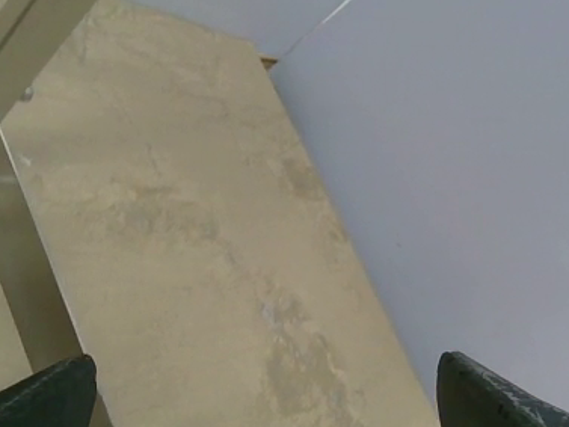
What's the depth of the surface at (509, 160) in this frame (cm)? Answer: 48.8 centimetres
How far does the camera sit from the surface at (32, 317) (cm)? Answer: 19.2 centimetres
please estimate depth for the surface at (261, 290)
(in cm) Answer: 39.1 centimetres
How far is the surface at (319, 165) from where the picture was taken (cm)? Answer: 58.7 centimetres
